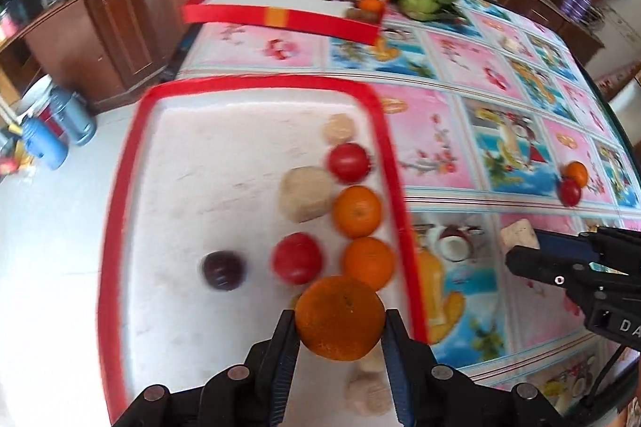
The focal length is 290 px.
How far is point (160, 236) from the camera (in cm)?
17.8
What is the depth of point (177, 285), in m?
0.17
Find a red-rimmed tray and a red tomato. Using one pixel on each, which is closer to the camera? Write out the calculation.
Red-rimmed tray: at (232, 5), depth ≈ 24.3 cm
Red tomato: at (297, 255), depth ≈ 16.9 cm
Comparison: 16.9 < 24.3
Answer: red tomato
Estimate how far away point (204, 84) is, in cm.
19.9
